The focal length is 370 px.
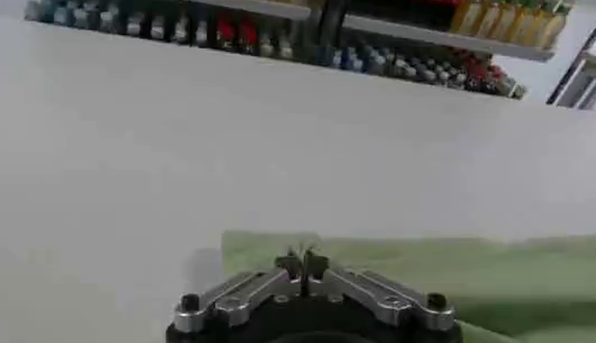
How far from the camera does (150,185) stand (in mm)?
288

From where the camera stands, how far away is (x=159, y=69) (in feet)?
1.484

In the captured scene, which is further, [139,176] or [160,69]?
[160,69]

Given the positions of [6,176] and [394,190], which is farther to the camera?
[394,190]

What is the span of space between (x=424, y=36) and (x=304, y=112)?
1.058m

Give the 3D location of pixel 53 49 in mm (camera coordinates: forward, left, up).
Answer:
(430, 295, 147)

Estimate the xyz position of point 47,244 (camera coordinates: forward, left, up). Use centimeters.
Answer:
(22.4, 15.7, -4.6)

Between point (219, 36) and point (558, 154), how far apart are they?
40.45 inches

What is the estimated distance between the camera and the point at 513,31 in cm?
140.7

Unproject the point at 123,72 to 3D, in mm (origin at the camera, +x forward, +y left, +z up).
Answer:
(423, 204, 115)

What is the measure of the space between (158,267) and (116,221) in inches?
1.96

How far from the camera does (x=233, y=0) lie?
113.4 cm

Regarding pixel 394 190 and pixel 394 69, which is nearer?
pixel 394 190

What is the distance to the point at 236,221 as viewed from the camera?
0.918ft

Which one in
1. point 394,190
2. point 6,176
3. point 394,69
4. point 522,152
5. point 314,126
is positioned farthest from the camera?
point 394,69

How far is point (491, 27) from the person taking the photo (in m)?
1.387

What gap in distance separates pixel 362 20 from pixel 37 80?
1078 millimetres

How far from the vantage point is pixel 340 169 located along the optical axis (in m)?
0.371

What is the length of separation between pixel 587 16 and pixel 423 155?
2388 millimetres

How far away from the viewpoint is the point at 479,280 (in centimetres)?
28.3

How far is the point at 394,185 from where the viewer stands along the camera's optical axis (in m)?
0.372

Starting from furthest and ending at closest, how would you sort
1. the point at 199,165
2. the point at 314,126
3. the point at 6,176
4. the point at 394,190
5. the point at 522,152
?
the point at 522,152
the point at 314,126
the point at 394,190
the point at 199,165
the point at 6,176

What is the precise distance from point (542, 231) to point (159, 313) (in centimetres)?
35.3
